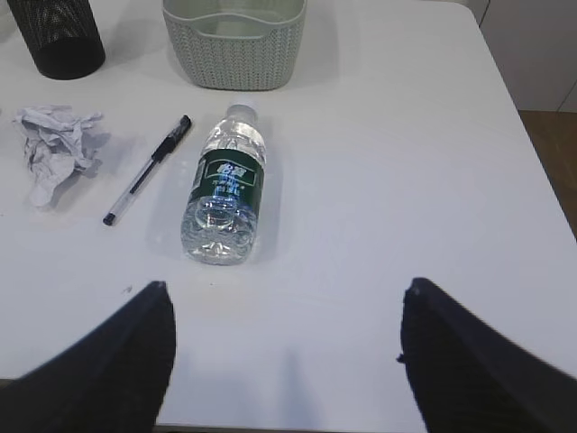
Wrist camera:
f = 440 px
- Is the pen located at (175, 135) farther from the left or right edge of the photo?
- right
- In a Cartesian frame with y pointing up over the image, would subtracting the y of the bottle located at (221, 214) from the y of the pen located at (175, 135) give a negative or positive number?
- positive
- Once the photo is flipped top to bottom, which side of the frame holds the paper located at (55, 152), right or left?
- left
